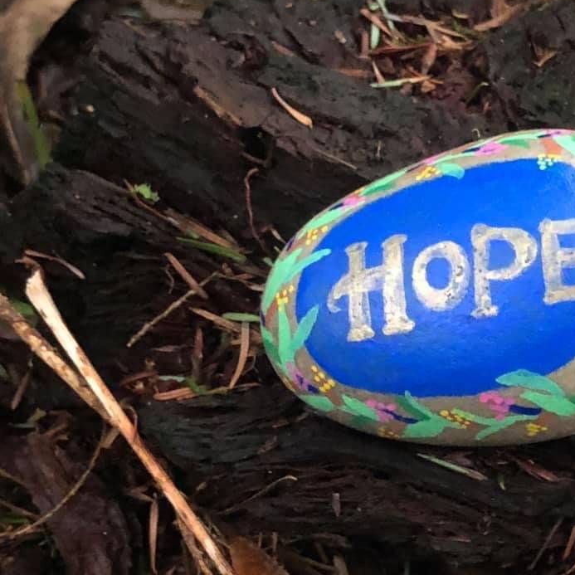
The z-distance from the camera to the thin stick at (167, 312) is 29.5cm.
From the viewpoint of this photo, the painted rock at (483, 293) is 24.0cm away.
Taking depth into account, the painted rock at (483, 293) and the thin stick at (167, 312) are 8.6cm apart.
